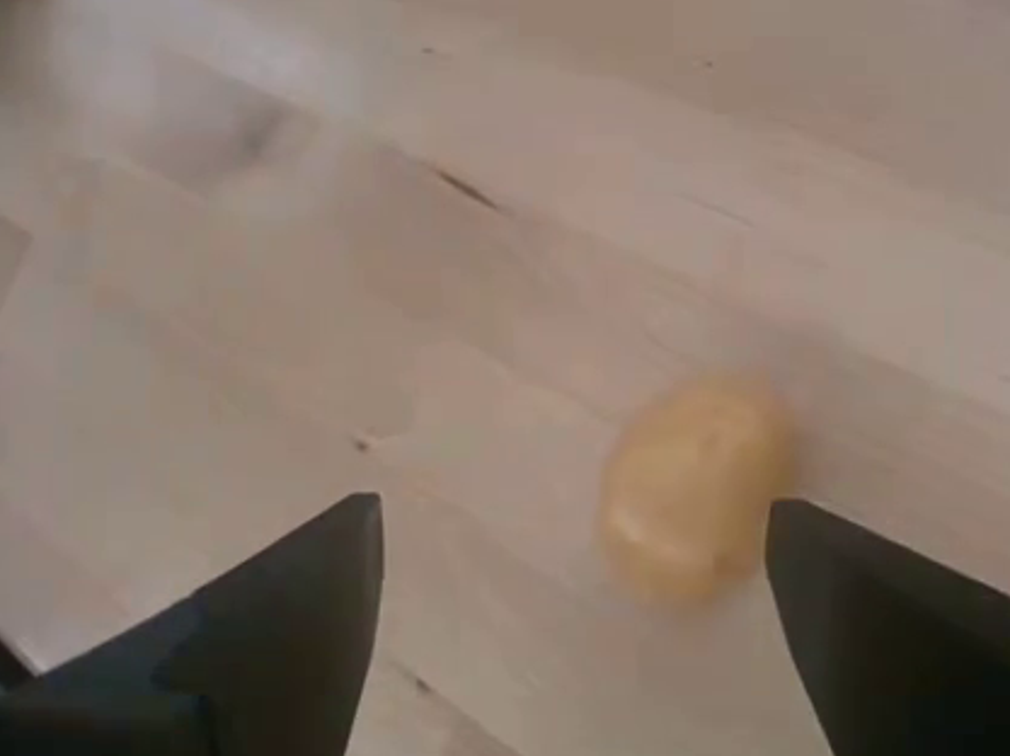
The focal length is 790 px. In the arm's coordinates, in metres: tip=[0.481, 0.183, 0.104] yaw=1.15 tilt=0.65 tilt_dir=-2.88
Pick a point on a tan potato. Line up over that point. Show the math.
Tan potato: at (698, 468)
Where the gripper would land: (715, 510)
Error right in the image ≈ -0.003 m
Error up in the image ≈ 0.010 m
Image right, in the arm's axes = (cos(yaw), sin(yaw)) = (cos(1.15), sin(1.15)) = (0.408, 0.913)
Image up, in the arm's axes = (-sin(yaw), cos(yaw)) = (-0.913, 0.408)
Move = error right × image right + error up × image up = -0.003 × (0.408, 0.913) + 0.010 × (-0.913, 0.408) = (-0.010, 0.001) m
New position = tip + move = (0.481, 0.183) + (-0.010, 0.001) = (0.471, 0.184) m
Distance to move = √((-0.010)² + 0.001²) = 0.010 m
Already lined up (within 0.02 m)? 0.010 < 0.02, so yes
